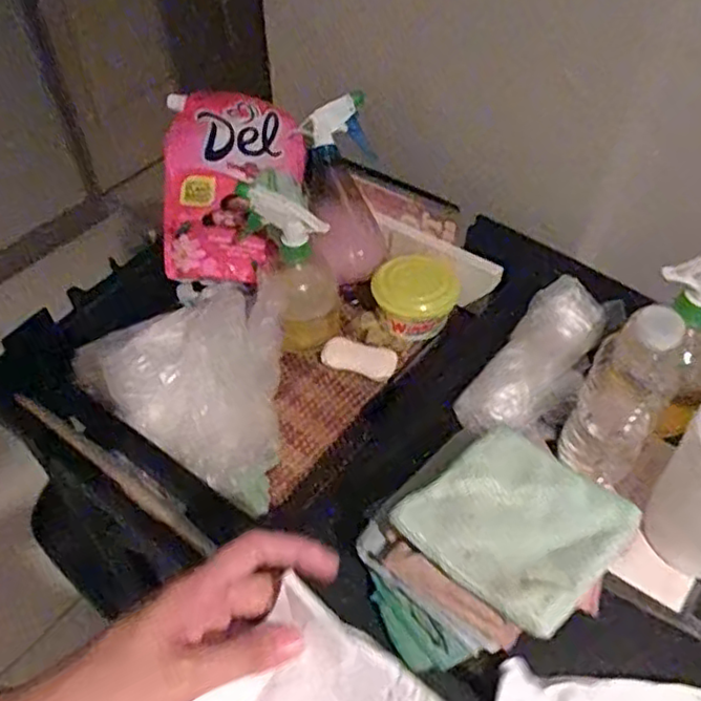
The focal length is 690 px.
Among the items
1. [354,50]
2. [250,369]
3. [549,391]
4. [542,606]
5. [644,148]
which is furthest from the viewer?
[354,50]

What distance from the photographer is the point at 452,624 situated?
447 millimetres

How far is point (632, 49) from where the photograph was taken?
70.8cm

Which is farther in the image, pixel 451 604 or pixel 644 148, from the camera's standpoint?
pixel 644 148

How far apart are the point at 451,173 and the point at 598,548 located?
1.752ft

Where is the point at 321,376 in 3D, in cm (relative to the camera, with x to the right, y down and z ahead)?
(-3.2, 2.8, 76.2)

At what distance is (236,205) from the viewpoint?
2.624ft

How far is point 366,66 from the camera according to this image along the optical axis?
0.822 meters

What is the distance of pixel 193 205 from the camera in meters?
0.803

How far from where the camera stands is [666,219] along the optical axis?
77.8 cm

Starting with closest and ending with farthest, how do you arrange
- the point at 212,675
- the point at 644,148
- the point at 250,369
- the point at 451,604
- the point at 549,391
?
1. the point at 212,675
2. the point at 451,604
3. the point at 549,391
4. the point at 250,369
5. the point at 644,148

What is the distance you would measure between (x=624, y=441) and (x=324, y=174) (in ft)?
1.570

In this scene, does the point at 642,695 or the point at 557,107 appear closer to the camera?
the point at 642,695

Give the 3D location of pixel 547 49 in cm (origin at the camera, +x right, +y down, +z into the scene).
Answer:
(21.4, -32.8, 75.3)

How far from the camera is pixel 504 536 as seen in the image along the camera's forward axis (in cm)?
44.6

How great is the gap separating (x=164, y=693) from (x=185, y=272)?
0.541m

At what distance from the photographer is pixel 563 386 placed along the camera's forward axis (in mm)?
613

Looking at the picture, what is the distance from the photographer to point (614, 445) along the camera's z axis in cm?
56.4

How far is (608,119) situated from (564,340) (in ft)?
0.941

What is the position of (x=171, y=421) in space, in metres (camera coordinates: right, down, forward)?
(-0.175, 0.069, 0.675)

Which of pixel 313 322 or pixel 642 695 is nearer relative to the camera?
pixel 642 695

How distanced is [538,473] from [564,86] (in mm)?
487

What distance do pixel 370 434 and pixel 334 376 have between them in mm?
78
